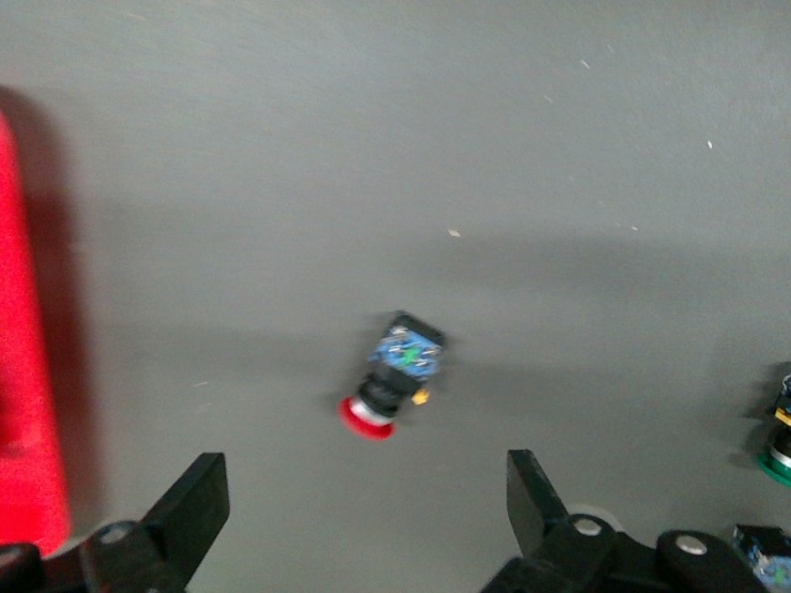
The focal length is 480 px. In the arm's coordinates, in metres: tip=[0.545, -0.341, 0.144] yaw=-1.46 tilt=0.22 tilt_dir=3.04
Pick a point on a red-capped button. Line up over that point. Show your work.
Red-capped button: at (393, 371)
Going straight down, the gripper lands at: (391, 342)
Gap right in the picture ≈ 0.001 m
Gap up in the picture ≈ -0.017 m
Picture right, in the arm's axes = (cos(yaw), sin(yaw)) = (cos(-1.46), sin(-1.46)) = (0.111, -0.994)
Picture up, in the arm's axes = (-sin(yaw), cos(yaw)) = (0.994, 0.111)
Move = gap right × picture right + gap up × picture up = 0.001 × (0.111, -0.994) + (-0.017) × (0.994, 0.111) = (-0.017, -0.003) m
Goal = tip + move = (0.545, -0.341) + (-0.017, -0.003) = (0.528, -0.344) m
Distance to move = √((-0.017)² + (-0.003)²) = 0.017 m
Already lined up (within 0.02 m)? 0.017 < 0.02, so yes
